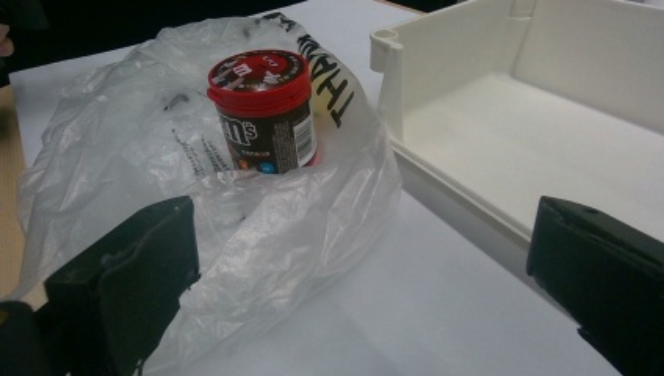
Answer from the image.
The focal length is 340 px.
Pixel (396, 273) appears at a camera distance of 0.191 m.
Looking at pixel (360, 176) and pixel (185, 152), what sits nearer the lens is pixel (360, 176).
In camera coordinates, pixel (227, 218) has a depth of 0.196 m.
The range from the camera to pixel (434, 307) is 0.176 m.
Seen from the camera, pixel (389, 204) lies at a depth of 0.191 m.
